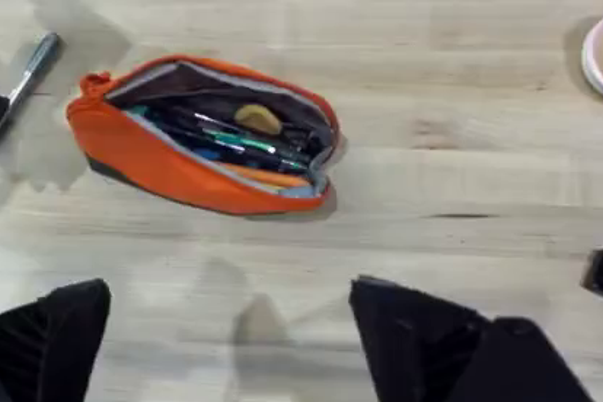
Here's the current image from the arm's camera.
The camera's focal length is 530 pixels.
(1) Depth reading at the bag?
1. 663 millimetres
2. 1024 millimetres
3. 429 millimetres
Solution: 3
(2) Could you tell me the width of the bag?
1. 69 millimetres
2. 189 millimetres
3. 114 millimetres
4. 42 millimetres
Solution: 3
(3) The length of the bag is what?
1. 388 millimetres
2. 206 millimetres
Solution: 2
